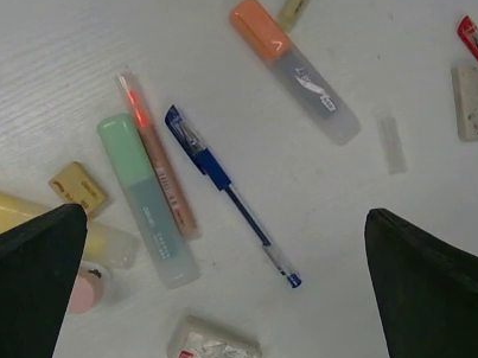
Operator: Lateral offset, tool tip to the green highlighter at pixel <142, 197>? No need to be exact.
Robot: left by 6 centimetres
Operator: Is the blue pen at pixel <230, 193> positioned less than 10 centimetres from the arm's fingertips? Answer yes or no.
Robot: no
Operator: Does the wrapped eraser at pixel <212, 353> lie left or right of the jaws?
Robot: left
Operator: tcp to the thin orange pen at pixel <155, 148> along the approach axis, how far
No need to be exact.
Robot: ~12 centimetres
Operator: You're trying to reach the thin orange pen at pixel <155, 148>. Move left or right?
Robot: left
Operator: How far ahead of your fingertips is the wrapped eraser at pixel <212, 353>, counting only the way the gripper faces? No need to be exact.
Robot: ~1 centimetre
Operator: For this image, determine the depth of the green highlighter at pixel <142, 197>. No need to be exact.
Robot: ~30 centimetres
